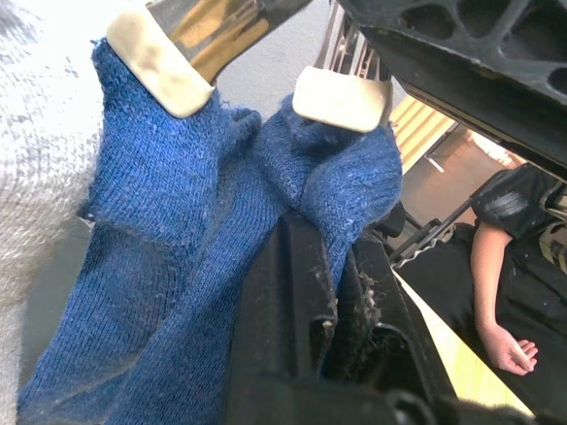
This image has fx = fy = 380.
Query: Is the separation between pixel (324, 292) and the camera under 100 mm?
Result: yes
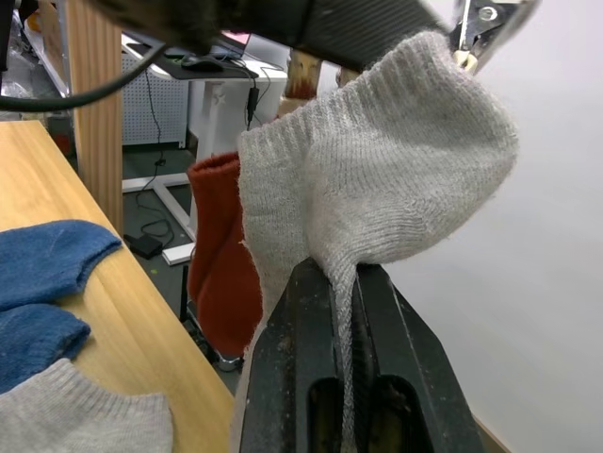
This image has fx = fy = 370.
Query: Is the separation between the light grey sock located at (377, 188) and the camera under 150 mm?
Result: yes
